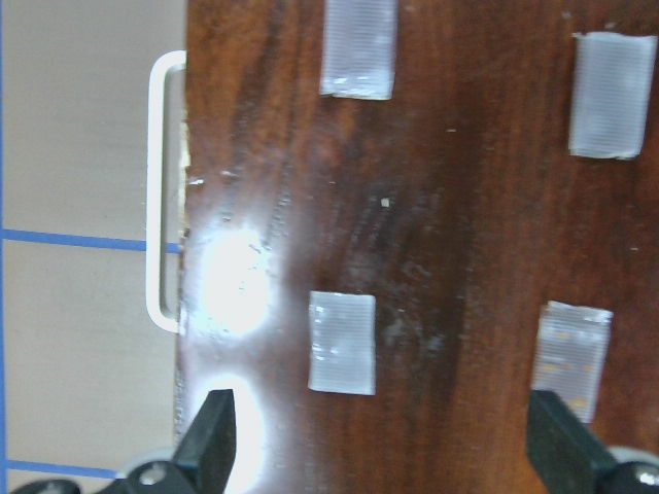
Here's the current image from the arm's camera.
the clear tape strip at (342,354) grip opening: 1.2in
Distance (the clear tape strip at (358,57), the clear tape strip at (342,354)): 5.7in
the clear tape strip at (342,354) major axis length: 2.0in
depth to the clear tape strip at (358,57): 8.9in
